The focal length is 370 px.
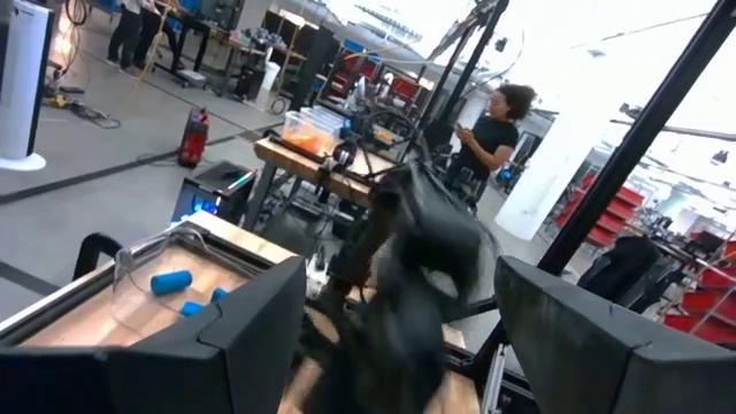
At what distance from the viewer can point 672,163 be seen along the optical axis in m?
4.267

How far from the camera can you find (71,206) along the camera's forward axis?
210.3cm

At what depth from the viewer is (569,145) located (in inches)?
179.61

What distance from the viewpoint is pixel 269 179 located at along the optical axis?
1.933m

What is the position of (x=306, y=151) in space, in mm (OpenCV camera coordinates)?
(-335, -310, 1952)

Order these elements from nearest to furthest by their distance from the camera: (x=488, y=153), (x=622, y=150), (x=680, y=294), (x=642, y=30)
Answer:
(x=622, y=150), (x=488, y=153), (x=642, y=30), (x=680, y=294)

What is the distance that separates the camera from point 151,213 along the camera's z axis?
237.5cm

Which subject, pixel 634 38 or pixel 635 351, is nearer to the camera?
pixel 635 351

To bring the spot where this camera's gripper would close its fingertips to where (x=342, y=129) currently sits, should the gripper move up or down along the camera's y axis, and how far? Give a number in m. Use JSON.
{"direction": "up", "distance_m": 0.519}

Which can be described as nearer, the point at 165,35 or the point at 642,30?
the point at 642,30

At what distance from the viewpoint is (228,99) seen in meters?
5.514

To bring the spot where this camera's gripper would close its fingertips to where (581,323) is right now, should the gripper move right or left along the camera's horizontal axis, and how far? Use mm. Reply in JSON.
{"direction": "right", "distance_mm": 30}

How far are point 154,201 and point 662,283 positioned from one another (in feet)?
11.371

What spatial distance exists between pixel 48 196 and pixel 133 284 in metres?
2.037

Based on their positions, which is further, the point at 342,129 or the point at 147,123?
the point at 147,123

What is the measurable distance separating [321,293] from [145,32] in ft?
16.895

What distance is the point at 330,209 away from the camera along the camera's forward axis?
2.929 m

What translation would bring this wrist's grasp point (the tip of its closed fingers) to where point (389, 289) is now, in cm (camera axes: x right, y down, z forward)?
(0.4, 4.2, 17.7)

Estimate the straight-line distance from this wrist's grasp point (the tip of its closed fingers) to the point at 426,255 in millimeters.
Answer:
198

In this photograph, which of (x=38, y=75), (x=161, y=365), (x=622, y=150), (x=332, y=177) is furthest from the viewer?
(x=38, y=75)

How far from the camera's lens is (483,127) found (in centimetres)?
302.0

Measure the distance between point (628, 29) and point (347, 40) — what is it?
314.6 cm

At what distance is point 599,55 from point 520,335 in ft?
17.336

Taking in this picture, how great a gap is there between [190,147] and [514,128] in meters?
2.739

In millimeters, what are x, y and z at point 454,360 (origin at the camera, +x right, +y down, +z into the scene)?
(190, 339, 837)

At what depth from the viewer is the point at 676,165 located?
13.973ft

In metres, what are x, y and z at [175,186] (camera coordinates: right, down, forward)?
(-1.477, -0.178, 2.806)
